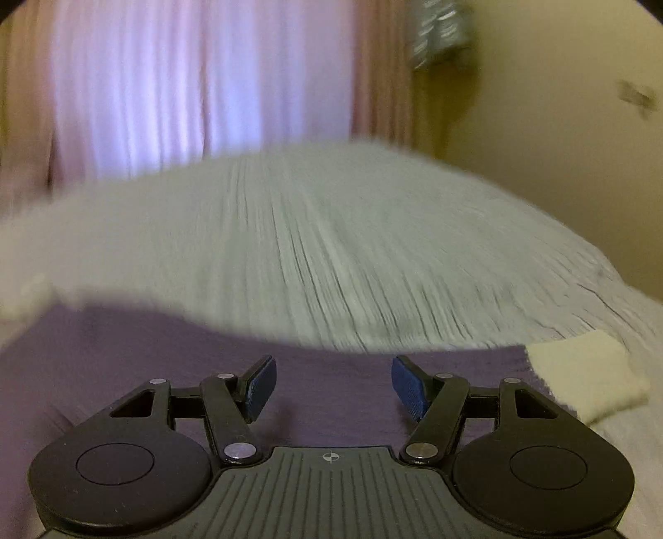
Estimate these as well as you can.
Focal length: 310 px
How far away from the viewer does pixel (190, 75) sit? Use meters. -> Roughly 1.034 meters
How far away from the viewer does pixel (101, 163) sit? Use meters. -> Roughly 1.091 meters
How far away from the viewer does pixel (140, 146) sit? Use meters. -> Roughly 1.129 meters
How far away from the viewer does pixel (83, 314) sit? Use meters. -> Roughly 0.259 meters
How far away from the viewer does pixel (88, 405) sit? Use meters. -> Roughly 0.163 meters
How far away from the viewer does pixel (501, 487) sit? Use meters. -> Roughly 0.041 meters
